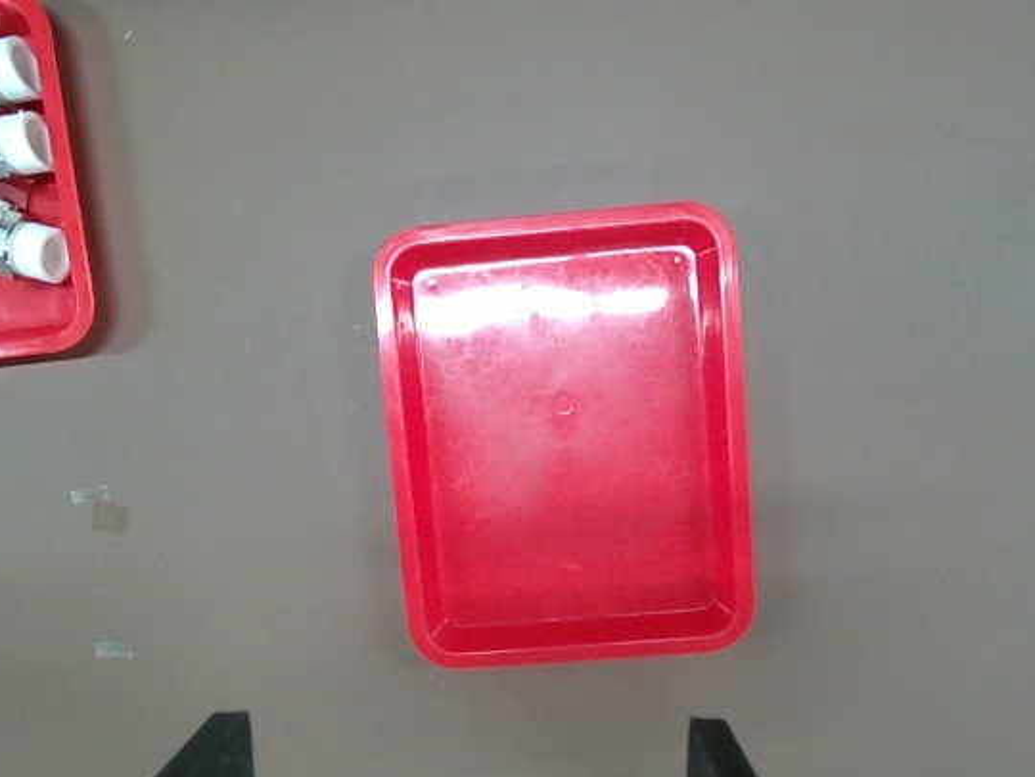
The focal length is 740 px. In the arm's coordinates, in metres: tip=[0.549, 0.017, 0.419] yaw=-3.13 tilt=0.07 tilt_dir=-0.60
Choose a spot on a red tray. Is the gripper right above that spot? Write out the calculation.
Red tray: at (562, 350)
Where the gripper would land: (536, 497)
Gap right in the image ≈ 0.021 m
Gap up in the image ≈ 0.114 m
Image right, in the arm's axes = (cos(yaw), sin(yaw)) = (cos(-3.13), sin(-3.13)) = (-1.000, -0.012)
Image up, in the arm's axes = (-sin(yaw), cos(yaw)) = (0.012, -1.000)
Move = gap right × image right + gap up × image up = 0.021 × (-1.000, -0.012) + 0.114 × (0.012, -1.000) = (-0.020, -0.114) m
Target = tip + move = (0.549, 0.017) + (-0.020, -0.114) = (0.529, -0.097) m
Length of the move = √((-0.020)² + (-0.114)²) = 0.116 m
Lined up (within 0.02 m)? 0.116 ≥ 0.02, so no
